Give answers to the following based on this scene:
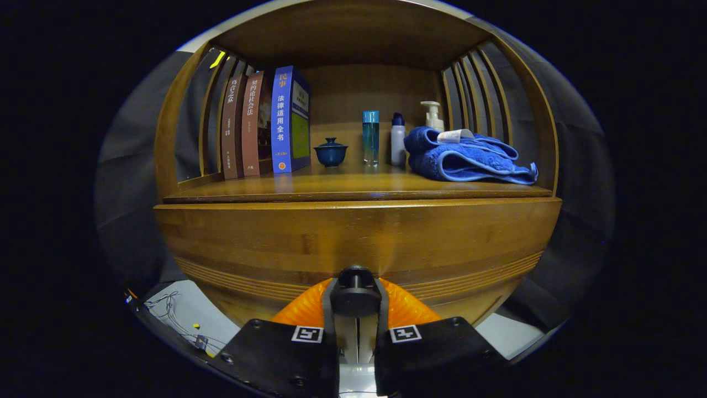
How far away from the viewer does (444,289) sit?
14.5cm

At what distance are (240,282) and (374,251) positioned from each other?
0.475ft

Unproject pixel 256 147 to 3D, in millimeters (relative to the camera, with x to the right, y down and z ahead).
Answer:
(-192, -129, 289)

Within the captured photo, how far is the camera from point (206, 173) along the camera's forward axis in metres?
0.230

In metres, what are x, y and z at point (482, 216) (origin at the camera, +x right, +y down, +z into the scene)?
(0.106, 0.010, 0.127)

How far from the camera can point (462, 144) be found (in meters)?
0.182

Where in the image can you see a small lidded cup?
(331, 152)

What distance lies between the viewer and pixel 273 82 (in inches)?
10.72

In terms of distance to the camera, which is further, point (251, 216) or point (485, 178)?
point (485, 178)

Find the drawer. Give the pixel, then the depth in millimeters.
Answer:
(353, 237), 130 millimeters

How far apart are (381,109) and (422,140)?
299 mm

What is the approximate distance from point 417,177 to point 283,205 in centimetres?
15.5

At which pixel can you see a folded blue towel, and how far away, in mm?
(469,160), 170 mm

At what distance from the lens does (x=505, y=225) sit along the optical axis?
0.426ft

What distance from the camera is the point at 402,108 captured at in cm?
41.8

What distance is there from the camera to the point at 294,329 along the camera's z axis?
2.41 inches

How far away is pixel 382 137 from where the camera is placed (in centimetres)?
44.7

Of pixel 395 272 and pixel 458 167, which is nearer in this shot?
pixel 395 272

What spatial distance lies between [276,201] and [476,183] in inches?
8.00

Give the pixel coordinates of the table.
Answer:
[342,188]

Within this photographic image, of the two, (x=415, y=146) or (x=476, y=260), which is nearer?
(x=476, y=260)
